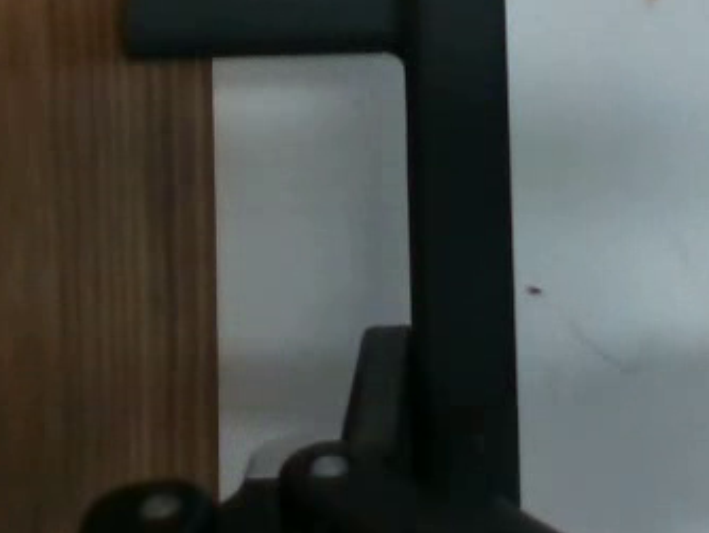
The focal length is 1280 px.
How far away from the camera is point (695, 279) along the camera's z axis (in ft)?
0.766

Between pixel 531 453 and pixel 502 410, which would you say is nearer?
pixel 502 410

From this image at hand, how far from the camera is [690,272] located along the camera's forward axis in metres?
0.234

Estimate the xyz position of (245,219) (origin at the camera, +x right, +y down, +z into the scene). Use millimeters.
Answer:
(-21, -9, 246)

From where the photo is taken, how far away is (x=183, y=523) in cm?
12.6

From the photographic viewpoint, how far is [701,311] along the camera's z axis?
23.3cm

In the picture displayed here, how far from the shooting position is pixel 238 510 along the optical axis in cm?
14.2

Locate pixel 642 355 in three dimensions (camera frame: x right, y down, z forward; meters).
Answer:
(0.053, 0.017, 0.235)

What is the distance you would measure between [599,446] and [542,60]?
0.239 ft

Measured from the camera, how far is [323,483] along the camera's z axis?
134mm

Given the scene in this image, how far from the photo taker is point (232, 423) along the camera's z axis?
24.6 cm

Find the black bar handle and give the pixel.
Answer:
[451,160]

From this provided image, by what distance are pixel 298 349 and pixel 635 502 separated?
0.068 metres

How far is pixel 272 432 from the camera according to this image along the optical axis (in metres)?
0.244

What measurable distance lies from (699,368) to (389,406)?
96 millimetres

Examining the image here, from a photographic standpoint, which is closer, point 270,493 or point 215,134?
point 270,493

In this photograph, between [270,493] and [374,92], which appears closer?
[270,493]

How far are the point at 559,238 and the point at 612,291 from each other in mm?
14
